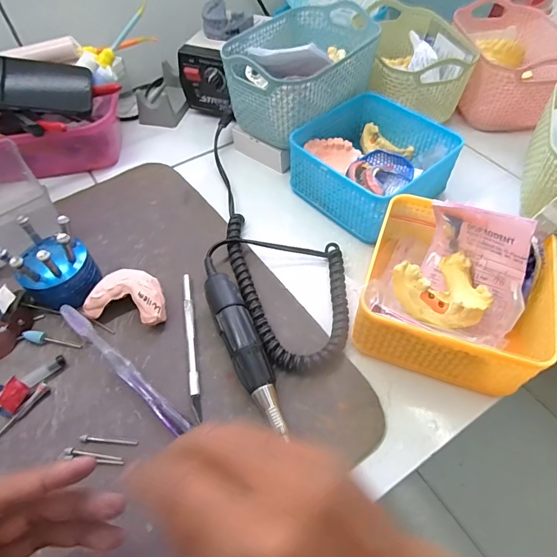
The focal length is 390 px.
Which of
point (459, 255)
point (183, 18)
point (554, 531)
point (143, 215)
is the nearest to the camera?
point (459, 255)

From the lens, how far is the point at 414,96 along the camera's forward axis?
0.45m

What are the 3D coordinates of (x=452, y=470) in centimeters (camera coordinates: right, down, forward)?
(43.9, 48.3, 98.9)

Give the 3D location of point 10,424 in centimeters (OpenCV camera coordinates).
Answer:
(-19.7, 10.7, 28.9)

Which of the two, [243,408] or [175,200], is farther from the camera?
[175,200]

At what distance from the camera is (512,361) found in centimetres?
25.8

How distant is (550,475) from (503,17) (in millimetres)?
1000

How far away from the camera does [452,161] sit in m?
0.38

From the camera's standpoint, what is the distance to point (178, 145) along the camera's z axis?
547 millimetres

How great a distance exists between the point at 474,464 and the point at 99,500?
103.8 centimetres

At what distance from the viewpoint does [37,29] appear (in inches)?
19.15

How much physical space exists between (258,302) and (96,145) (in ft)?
0.90

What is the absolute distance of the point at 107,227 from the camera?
0.41 meters

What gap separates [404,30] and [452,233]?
1.216 ft

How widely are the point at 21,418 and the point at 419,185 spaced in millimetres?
382

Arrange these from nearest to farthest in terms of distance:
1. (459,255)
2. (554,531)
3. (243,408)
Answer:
(243,408), (459,255), (554,531)

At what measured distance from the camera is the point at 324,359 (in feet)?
1.02

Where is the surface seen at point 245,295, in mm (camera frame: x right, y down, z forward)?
(-29, 15, 343)

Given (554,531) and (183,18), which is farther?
(554,531)

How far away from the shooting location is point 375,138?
449mm

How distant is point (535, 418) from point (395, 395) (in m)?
0.94

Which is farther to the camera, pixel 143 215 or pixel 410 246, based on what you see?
pixel 143 215

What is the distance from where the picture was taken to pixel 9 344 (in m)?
0.33
